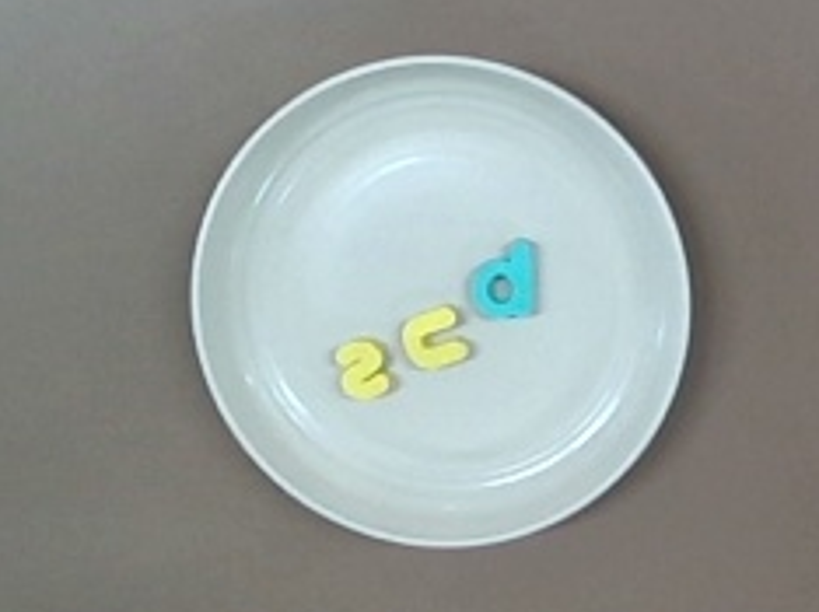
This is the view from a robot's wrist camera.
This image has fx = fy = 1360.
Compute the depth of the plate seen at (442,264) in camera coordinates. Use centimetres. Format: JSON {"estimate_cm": 55.5}
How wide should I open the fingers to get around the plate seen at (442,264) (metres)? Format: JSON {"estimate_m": 0.198}
